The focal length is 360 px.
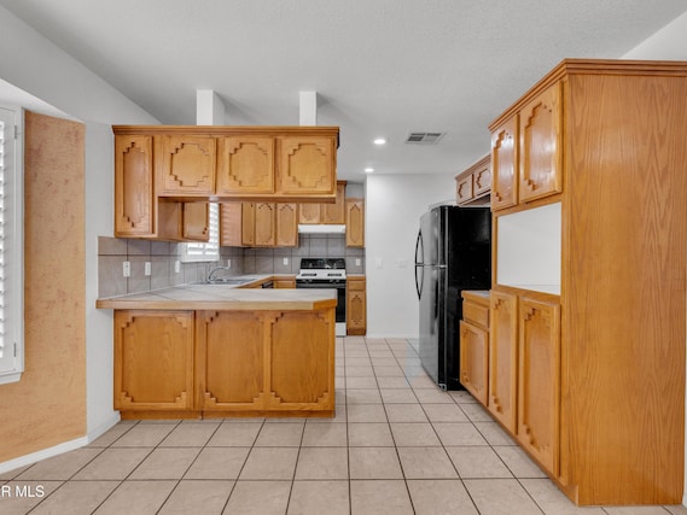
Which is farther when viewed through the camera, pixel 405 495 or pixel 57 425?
pixel 57 425

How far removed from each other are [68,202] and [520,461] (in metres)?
3.14

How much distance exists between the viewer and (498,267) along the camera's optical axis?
2.48 metres

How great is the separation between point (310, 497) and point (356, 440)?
0.59m

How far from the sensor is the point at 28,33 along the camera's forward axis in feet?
6.35

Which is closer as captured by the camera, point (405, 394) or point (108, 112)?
point (108, 112)

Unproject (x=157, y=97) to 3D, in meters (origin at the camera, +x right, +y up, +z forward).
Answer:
(-1.44, 1.24, 2.80)

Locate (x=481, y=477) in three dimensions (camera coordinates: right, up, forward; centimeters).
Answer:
(75, -119, 194)

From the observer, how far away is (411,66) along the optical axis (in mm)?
2313

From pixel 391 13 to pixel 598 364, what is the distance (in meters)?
1.98

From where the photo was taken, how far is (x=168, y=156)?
264 centimetres

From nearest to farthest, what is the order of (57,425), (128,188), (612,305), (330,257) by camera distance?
1. (612,305)
2. (57,425)
3. (128,188)
4. (330,257)

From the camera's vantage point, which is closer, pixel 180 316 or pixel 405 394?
pixel 180 316

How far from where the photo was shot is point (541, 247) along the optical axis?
259 cm

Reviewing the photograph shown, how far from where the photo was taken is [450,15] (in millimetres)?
1799

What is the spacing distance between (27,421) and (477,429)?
277cm

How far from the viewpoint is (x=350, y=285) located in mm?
5394

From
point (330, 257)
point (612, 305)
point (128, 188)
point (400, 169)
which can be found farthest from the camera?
point (330, 257)

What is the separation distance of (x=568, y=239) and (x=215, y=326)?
7.30 feet

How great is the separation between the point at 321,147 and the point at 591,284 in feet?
6.20

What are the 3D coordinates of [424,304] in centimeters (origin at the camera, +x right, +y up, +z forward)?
(83, -48, 368)

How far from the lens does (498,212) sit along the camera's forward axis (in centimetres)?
241

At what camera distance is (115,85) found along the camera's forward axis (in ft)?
8.54
